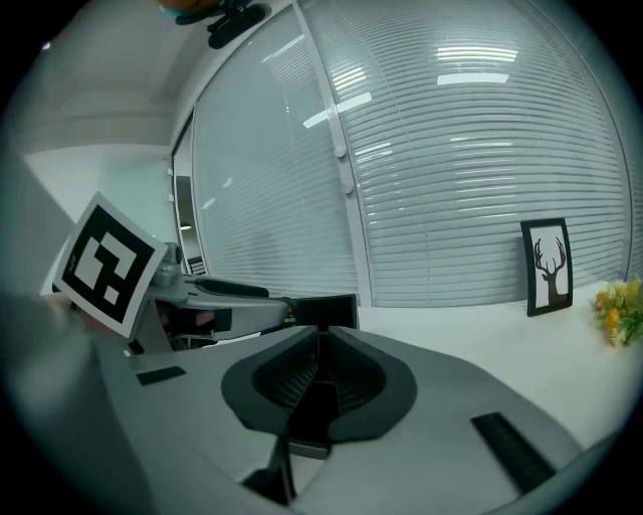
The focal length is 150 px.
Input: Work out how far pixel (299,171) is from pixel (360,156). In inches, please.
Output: 7.8 inches.
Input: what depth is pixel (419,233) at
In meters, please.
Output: 0.337 meters.
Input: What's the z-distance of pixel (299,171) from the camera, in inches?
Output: 17.9 inches.
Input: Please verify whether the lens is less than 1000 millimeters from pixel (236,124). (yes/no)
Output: Yes.
